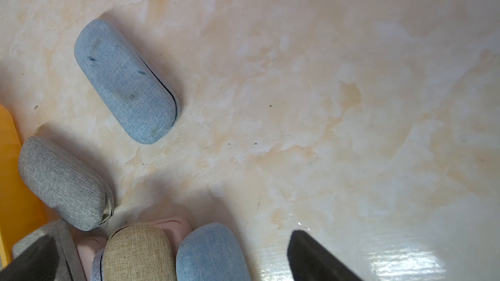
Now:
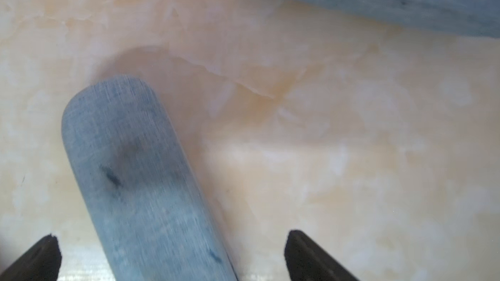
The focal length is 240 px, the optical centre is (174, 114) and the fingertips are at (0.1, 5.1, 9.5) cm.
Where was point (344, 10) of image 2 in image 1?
out of view
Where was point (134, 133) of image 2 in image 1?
[96, 37]
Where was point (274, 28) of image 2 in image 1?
out of view
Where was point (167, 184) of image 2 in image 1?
[114, 51]
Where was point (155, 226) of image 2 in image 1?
[113, 71]
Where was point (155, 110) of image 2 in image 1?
[104, 25]
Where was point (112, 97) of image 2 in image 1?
[87, 30]
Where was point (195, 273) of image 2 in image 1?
[133, 82]
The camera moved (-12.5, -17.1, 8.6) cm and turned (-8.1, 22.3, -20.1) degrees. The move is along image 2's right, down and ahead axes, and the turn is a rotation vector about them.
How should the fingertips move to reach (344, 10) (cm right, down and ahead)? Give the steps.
In image 1: out of view, so can't triangulate
Depth by eye ≈ 15.2 cm
Right of the camera ≈ 10.8 cm
Down from the camera ≈ -6.2 cm
From the fingertips = (right, down, depth) − fingertips = (10.8, -6.2, 15.2) − (0.1, 5.1, 9.5) = (10.7, -11.3, 5.7) cm
Between the fingers? no
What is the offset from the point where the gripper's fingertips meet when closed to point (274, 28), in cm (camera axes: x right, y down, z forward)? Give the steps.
In image 1: out of view, so can't triangulate
Depth by eye ≈ 16.1 cm
Right of the camera ≈ 6.7 cm
Down from the camera ≈ -5.4 cm
From the fingertips = (right, down, depth) − fingertips = (6.7, -5.4, 16.1) − (0.1, 5.1, 9.5) = (6.6, -10.5, 6.6) cm
Between the fingers? no
